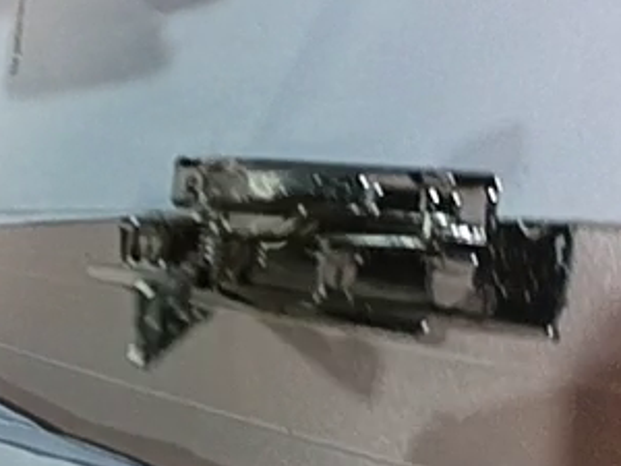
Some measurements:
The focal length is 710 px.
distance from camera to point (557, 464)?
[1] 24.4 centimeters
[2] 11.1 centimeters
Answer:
2
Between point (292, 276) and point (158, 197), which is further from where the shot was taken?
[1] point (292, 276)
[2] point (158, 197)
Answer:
2
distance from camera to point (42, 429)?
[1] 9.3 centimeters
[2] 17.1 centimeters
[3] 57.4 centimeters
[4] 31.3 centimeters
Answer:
2
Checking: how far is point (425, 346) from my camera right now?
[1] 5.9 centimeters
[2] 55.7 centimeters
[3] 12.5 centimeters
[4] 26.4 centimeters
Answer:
3
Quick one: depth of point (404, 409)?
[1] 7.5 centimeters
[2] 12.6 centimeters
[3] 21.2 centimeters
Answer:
2
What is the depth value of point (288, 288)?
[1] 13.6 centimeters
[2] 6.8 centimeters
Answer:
1
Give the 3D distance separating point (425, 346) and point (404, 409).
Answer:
1.2 centimeters
